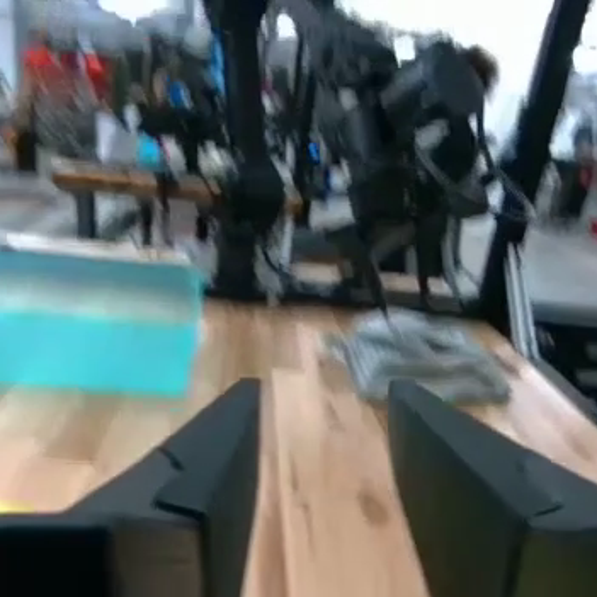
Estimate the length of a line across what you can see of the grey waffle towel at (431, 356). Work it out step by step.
Actual span ≈ 18.4 cm
Opposite edges: (328, 351), (495, 360)
Apparent span = √((495 - 328)² + (360 - 351)²) = 167 px
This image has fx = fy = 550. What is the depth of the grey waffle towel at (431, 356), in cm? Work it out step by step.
Distance from the camera = focal length · actual span / apparent span = 550 · 18.4 / 167 = 60.6 cm
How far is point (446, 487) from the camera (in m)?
0.08
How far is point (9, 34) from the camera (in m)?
4.54
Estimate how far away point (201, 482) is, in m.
0.06
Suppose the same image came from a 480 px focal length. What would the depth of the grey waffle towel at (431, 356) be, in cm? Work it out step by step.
Distance from the camera = focal length · actual span / apparent span = 480 · 18.4 / 167 = 52.9 cm
